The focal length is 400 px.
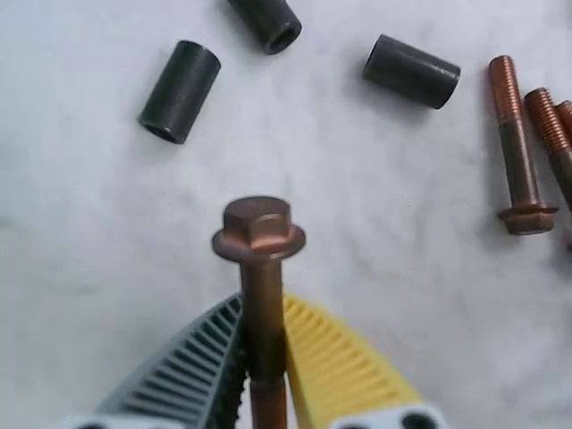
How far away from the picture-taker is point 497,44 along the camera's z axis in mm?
181

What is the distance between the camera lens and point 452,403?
0.513 feet

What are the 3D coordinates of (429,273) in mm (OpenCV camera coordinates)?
(57, 23, 162)

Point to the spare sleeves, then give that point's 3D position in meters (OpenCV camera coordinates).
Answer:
(180, 92), at (-0.038, -0.044, 0.142)

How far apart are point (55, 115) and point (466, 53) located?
6.76 inches

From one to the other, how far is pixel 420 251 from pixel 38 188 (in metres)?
0.148

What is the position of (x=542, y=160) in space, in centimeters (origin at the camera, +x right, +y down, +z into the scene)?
(10.9, -2.4, 17.3)

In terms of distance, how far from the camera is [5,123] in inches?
6.01

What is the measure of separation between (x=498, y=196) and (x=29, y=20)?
203 millimetres

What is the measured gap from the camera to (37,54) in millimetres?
158

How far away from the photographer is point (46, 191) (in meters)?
0.150

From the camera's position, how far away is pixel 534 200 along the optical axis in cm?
15.7

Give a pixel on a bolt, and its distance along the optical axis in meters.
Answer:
(260, 234), 0.097 meters

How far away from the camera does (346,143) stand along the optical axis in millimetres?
165

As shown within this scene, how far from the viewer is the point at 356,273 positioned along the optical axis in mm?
158
